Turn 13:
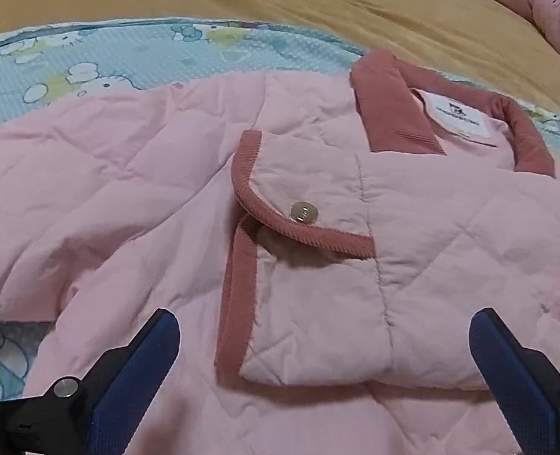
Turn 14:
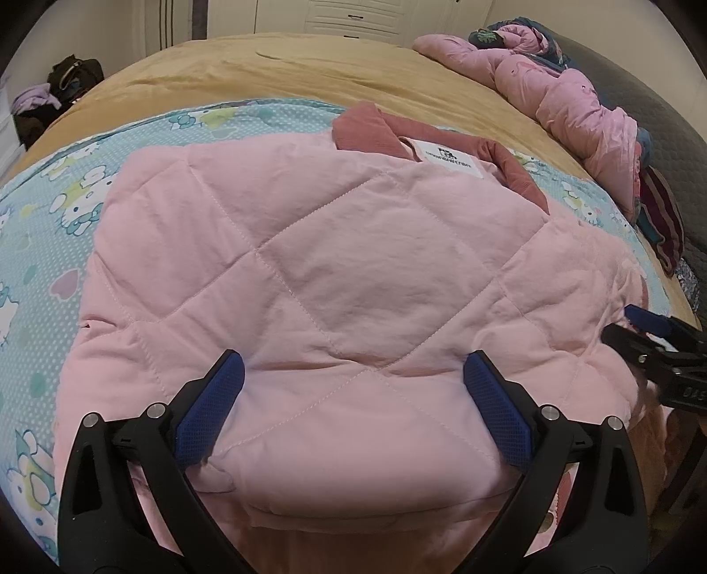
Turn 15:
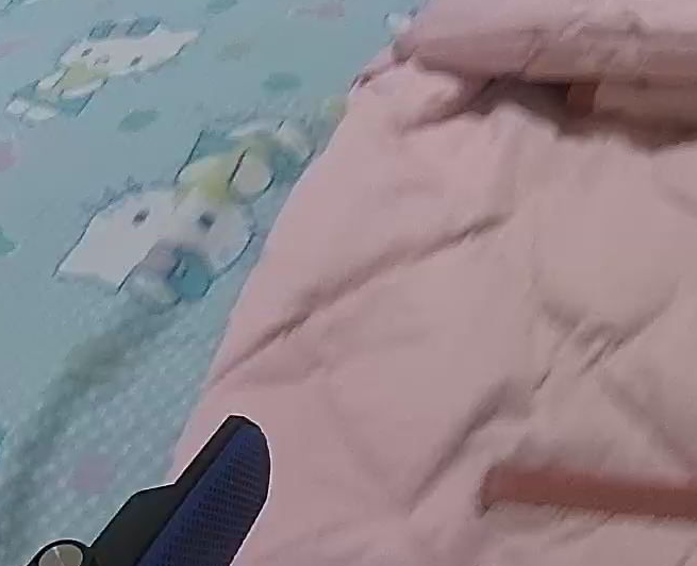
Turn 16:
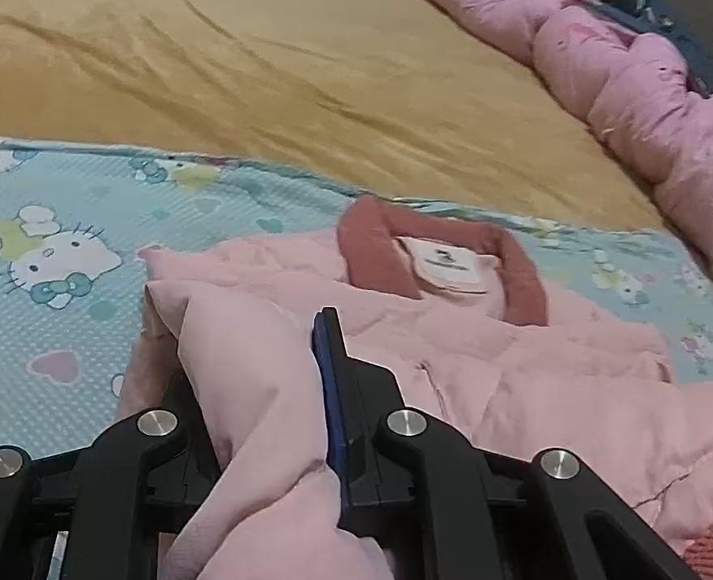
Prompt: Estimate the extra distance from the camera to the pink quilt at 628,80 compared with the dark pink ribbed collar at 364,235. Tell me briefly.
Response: Just about 46.8 cm.

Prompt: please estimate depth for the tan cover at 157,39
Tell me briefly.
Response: Around 66.0 cm.

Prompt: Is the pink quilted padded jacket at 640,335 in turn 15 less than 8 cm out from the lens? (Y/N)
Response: N

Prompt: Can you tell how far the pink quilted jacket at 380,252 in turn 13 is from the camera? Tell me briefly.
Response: The pink quilted jacket at 380,252 in turn 13 sits about 17.7 cm away.

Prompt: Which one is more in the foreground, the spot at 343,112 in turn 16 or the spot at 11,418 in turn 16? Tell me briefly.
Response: The closer one is the spot at 11,418 in turn 16.

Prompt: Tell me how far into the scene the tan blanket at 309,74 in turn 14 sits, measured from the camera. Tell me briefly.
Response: The tan blanket at 309,74 in turn 14 sits about 39.6 cm away.

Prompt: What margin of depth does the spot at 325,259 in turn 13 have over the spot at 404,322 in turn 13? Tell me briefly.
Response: 2.4 cm behind.

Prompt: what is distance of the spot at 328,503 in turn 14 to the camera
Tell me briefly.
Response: About 6.4 cm.

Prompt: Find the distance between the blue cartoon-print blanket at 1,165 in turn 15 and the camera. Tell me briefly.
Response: 32.1 cm, roughly.

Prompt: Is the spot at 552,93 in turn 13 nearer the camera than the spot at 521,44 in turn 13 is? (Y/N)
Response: Y

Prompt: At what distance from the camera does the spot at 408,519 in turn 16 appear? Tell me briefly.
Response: 7.7 cm or so.

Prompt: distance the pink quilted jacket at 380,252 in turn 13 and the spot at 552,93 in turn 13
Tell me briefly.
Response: ~61.3 cm

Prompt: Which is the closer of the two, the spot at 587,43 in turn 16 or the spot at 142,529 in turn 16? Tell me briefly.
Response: It looks like the spot at 142,529 in turn 16 is nearer.

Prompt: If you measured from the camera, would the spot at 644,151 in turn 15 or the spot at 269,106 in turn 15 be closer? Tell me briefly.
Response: It looks like the spot at 644,151 in turn 15 is nearer.

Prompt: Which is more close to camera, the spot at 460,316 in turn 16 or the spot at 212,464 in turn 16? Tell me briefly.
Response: The spot at 212,464 in turn 16 is closer to the camera.

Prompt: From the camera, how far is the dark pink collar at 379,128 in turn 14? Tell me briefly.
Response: 20.3 cm from the camera.

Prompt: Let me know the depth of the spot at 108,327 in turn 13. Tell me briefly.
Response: Roughly 15.5 cm.

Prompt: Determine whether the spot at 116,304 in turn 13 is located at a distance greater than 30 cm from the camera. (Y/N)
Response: N

